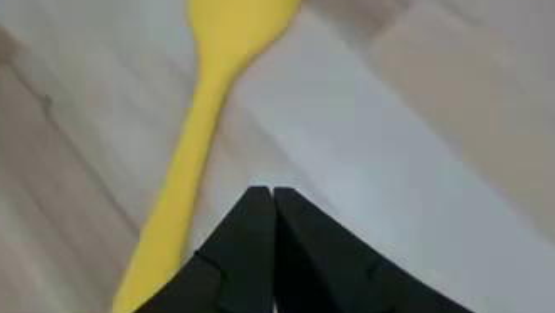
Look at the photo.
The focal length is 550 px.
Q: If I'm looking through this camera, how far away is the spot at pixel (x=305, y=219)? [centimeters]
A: about 9.0cm
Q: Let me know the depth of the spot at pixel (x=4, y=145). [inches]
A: about 7.4in
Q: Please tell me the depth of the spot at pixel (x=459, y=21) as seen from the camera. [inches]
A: about 8.1in
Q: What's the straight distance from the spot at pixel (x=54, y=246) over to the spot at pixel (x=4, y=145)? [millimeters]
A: about 42mm
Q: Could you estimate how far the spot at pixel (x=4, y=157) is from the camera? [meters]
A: about 0.187m
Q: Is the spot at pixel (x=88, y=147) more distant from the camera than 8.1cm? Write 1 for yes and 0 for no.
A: 1
